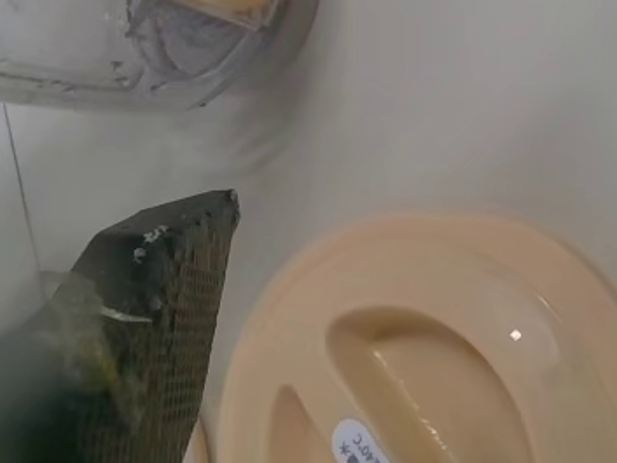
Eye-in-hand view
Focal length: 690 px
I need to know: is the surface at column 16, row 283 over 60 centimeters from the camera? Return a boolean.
False
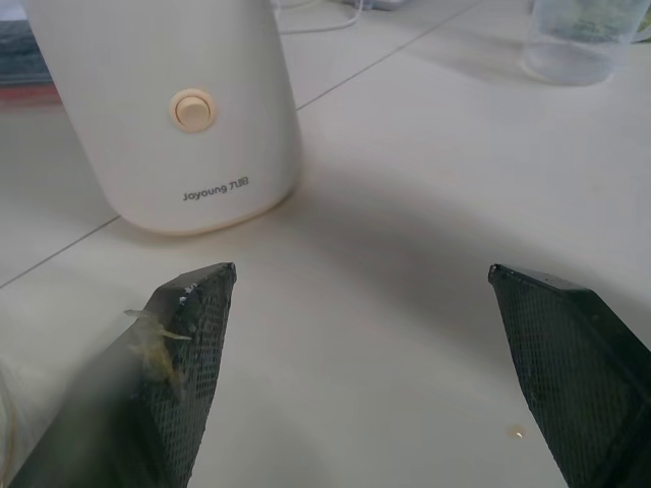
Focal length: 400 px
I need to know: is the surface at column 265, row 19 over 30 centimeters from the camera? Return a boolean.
False
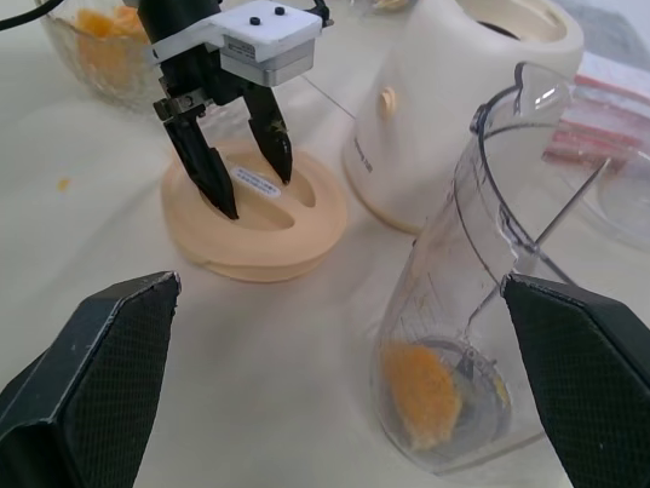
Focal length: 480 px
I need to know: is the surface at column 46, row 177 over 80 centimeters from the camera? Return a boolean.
False
